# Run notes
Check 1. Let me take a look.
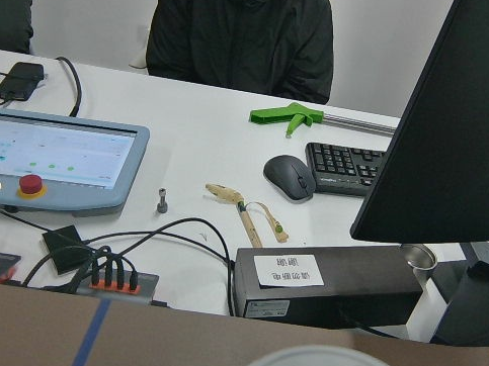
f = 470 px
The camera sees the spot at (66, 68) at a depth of one thousand forty millimetres.
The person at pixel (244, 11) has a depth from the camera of one thousand fifty-four millimetres.
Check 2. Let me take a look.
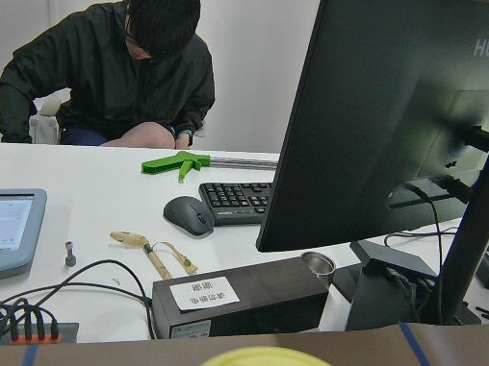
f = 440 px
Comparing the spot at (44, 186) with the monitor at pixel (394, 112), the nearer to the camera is the monitor at pixel (394, 112).
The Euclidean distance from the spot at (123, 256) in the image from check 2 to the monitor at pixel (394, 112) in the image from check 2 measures four hundred sixty-three millimetres.
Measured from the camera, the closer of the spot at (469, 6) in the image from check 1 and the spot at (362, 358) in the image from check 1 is the spot at (362, 358) in the image from check 1.
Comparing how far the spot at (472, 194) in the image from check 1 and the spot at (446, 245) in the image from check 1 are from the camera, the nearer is the spot at (472, 194) in the image from check 1.
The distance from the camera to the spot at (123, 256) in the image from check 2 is seven hundred fifteen millimetres.
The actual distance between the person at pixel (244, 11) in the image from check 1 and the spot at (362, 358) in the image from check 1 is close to one thousand fifteen millimetres.
